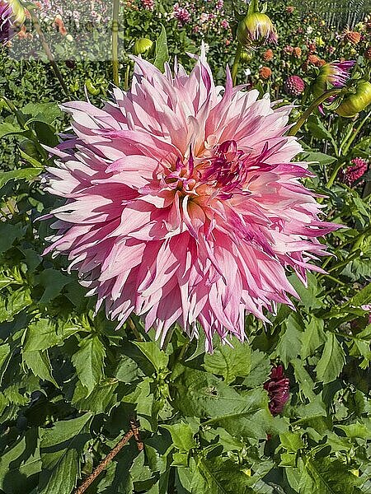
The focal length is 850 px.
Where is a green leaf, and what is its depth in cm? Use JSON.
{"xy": [224, 405], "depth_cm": 74.4}
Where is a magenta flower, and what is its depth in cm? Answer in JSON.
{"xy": [184, 202], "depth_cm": 59.1}
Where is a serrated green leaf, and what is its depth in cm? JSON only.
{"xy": [89, 361], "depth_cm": 72.7}
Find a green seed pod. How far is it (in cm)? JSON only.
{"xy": [255, 30], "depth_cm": 70.5}
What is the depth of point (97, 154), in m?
0.602
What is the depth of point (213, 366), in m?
0.762
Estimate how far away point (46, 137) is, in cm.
74.9
